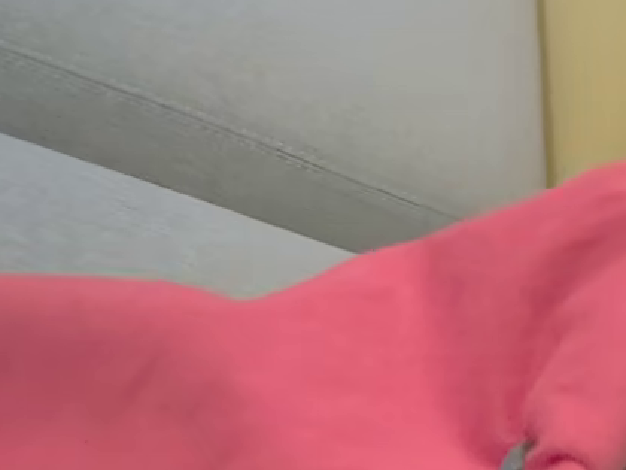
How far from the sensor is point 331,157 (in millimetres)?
508

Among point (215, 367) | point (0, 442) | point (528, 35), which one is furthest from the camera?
point (528, 35)

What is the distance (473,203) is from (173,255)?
0.24 m

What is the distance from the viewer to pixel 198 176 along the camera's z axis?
1.624ft

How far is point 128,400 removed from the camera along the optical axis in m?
0.16

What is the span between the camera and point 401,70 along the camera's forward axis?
1.997 feet

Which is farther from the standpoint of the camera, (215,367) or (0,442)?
(0,442)

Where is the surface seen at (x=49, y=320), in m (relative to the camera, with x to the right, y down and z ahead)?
(-0.053, 0.019, 0.179)

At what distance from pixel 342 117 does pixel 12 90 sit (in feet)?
0.59

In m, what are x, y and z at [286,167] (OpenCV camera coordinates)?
(-0.013, -0.039, 0.500)

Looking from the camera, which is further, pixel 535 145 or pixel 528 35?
pixel 528 35

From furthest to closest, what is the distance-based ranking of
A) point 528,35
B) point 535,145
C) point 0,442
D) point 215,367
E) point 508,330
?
point 528,35 → point 535,145 → point 0,442 → point 215,367 → point 508,330

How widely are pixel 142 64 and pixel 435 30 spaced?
286mm

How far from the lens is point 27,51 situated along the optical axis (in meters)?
0.50

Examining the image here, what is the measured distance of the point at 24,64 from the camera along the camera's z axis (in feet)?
1.64

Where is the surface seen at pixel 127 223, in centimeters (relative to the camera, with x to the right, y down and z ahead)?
(-7.6, -0.2, 36.6)

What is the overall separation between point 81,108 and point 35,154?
105 millimetres

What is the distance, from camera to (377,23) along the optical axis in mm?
653

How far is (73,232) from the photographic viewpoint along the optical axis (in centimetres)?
34.4

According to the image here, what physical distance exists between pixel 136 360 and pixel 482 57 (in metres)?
0.61

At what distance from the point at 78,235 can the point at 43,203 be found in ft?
0.08

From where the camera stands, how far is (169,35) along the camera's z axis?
533mm
